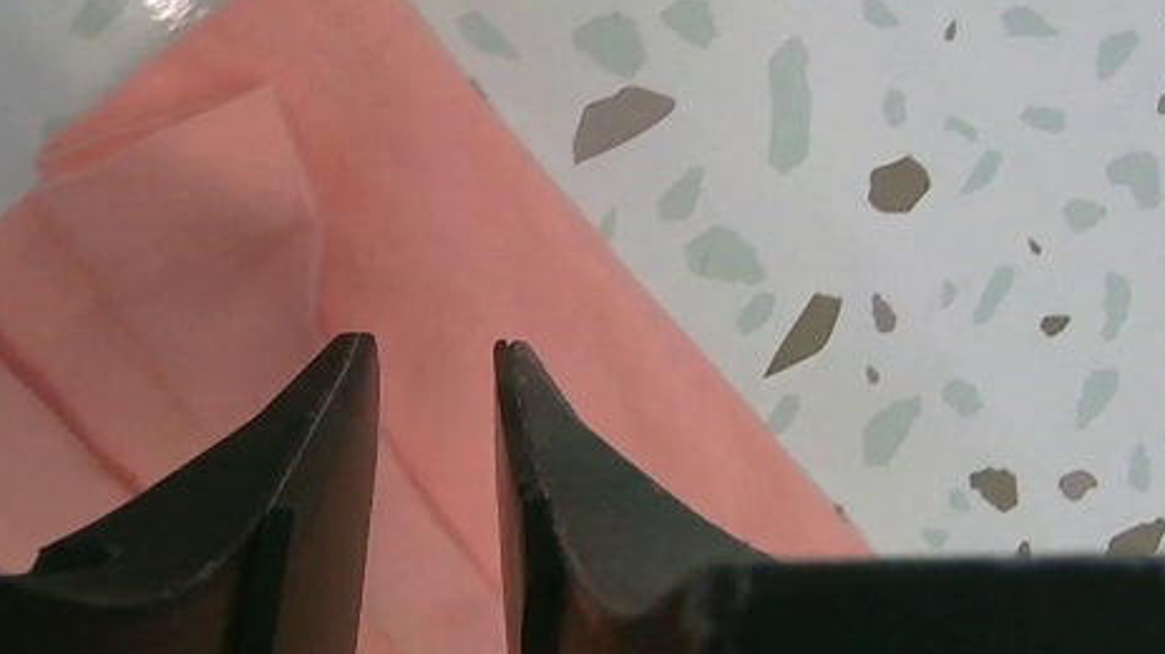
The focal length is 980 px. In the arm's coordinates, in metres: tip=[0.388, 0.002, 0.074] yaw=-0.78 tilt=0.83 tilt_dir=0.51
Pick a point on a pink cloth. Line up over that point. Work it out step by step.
Pink cloth: pixel (300, 179)
Where the gripper would land: (357, 300)
Offset right in the image ≈ -0.012 m
Offset up in the image ≈ 0.026 m
Image right, in the arm's axes = (cos(yaw), sin(yaw)) = (cos(-0.78), sin(-0.78)) = (0.711, -0.703)
Image up, in the arm's axes = (-sin(yaw), cos(yaw)) = (0.703, 0.711)
Move = offset right · image right + offset up · image up = -0.012 · (0.711, -0.703) + 0.026 · (0.703, 0.711) = (0.010, 0.027) m
New position = tip + move = (0.388, 0.002) + (0.010, 0.027) = (0.398, 0.029) m
Distance to move = √(0.010² + 0.027²) = 0.029 m
Lined up before moving (within 0.02 m)? 0.029 ≥ 0.02, so no
